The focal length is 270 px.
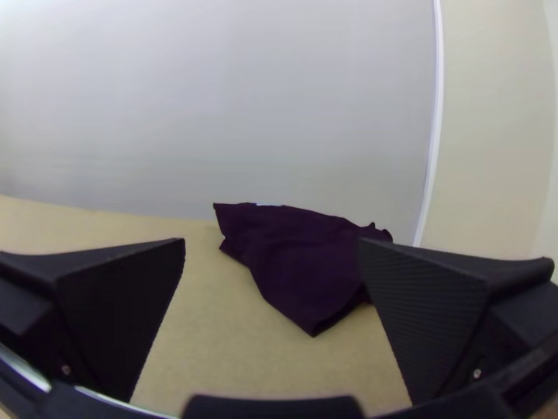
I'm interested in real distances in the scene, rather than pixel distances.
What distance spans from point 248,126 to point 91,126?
417 mm

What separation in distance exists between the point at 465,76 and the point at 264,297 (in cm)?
69.0

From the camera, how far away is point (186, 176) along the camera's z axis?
610 mm

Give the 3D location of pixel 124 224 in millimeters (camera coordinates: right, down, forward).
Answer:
(-316, 39, 482)

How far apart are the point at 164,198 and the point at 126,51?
390 millimetres

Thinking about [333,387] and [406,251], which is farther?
[333,387]

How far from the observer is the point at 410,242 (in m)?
0.758

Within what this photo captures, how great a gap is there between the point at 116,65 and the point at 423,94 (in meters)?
0.826

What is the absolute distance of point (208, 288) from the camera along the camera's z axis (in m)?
0.333

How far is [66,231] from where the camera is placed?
1.299ft

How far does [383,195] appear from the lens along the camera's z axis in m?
0.693

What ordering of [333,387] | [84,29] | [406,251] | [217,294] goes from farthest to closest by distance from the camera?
[84,29]
[217,294]
[333,387]
[406,251]

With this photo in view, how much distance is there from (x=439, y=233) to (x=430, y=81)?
1.435 ft

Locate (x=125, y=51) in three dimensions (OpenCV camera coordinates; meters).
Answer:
(-0.383, -0.379, 0.492)

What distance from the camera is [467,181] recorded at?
54.9 cm

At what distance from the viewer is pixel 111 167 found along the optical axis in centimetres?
57.8

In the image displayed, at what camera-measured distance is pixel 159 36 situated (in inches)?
19.45

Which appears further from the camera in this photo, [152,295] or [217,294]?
[217,294]

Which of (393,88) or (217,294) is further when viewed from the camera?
(393,88)

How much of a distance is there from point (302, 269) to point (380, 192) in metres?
0.454

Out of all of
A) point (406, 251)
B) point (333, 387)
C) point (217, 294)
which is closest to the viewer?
point (406, 251)

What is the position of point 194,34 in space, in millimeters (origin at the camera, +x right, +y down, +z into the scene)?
(-202, -407, 505)

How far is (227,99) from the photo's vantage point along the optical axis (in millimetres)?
568
